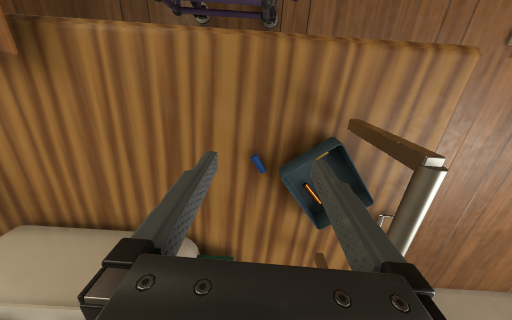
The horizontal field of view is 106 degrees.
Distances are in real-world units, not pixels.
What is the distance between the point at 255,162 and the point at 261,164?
0.045 feet

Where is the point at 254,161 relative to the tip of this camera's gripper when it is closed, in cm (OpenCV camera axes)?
(-1.1, -0.1, 22.5)

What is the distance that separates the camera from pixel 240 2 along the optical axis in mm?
534

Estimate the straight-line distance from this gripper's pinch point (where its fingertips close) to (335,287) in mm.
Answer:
120

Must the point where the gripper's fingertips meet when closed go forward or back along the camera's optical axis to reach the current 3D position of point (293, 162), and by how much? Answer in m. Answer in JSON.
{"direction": "forward", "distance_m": 0.223}

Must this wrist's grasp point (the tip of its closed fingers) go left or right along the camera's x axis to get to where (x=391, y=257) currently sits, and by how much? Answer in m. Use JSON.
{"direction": "right", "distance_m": 0.046}

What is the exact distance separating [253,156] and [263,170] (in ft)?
0.118

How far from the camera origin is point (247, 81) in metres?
0.347

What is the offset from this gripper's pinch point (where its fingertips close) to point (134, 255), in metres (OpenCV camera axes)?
(-0.049, 0.029, -0.101)

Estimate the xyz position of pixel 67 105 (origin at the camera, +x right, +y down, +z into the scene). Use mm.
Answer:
(-360, -104, 370)

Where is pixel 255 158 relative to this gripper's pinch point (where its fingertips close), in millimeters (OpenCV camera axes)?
(-9, -7, 222)

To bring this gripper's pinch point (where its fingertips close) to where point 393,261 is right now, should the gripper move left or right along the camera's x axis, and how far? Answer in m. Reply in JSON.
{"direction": "right", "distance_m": 0.045}

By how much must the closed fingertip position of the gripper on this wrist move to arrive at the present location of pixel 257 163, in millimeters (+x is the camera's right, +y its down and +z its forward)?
(-4, 3, 226)

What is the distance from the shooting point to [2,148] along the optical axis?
1.342ft

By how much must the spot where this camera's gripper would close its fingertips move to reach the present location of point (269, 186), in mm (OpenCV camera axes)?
(23, 56, 266)

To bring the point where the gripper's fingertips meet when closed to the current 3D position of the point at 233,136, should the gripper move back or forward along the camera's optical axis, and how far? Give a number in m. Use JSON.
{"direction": "forward", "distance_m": 0.221}

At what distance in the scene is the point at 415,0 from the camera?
0.978 m

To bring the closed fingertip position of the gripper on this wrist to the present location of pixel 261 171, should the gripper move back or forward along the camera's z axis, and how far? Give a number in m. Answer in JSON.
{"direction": "forward", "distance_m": 0.234}

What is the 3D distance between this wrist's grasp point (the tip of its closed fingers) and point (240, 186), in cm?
27.6
